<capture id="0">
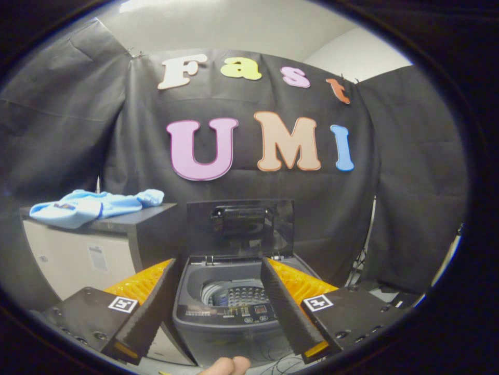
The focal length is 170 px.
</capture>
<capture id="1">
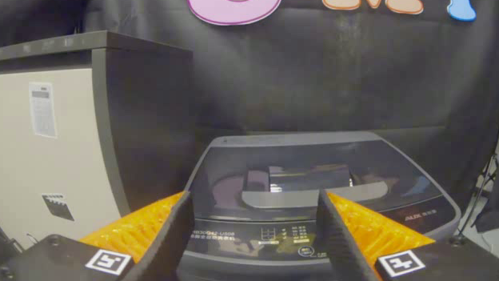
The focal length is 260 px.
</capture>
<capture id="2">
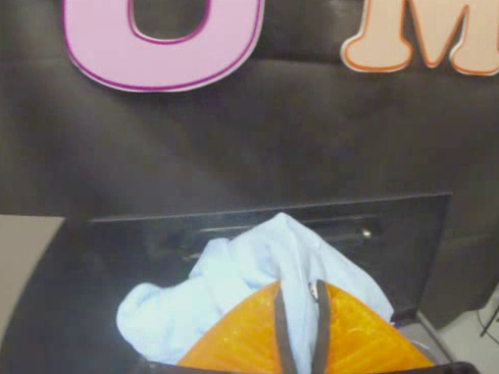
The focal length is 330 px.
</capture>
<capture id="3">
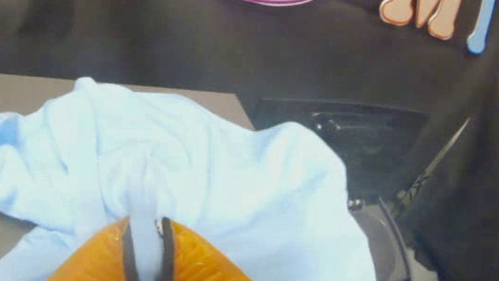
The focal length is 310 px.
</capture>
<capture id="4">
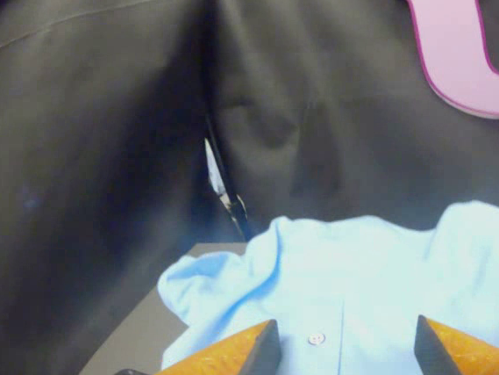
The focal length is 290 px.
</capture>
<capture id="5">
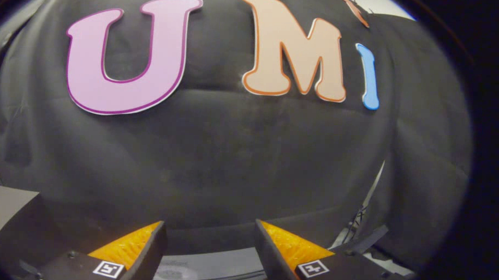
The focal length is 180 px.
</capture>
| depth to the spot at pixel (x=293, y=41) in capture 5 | 11.8 inches |
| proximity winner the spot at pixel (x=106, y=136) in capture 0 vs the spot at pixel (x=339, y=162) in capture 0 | the spot at pixel (x=106, y=136) in capture 0 |
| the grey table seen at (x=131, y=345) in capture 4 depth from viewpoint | 7.3 inches |
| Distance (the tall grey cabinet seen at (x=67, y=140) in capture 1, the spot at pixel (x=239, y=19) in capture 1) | 16.7 inches |
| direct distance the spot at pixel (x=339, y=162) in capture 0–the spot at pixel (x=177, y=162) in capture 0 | 32.1 inches |
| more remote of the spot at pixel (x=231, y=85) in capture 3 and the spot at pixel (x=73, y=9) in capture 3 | the spot at pixel (x=231, y=85) in capture 3 |
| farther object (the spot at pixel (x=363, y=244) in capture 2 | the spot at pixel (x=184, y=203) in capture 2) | the spot at pixel (x=184, y=203) in capture 2 |
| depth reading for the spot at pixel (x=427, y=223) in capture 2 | 11.8 inches |
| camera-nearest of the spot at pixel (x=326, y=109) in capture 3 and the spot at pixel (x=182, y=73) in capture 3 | the spot at pixel (x=326, y=109) in capture 3 |
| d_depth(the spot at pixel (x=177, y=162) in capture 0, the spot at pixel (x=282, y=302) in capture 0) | 23.5 inches |
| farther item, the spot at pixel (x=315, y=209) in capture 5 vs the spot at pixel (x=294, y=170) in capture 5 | the spot at pixel (x=315, y=209) in capture 5 |
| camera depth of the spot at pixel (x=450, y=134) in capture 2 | 19.2 inches |
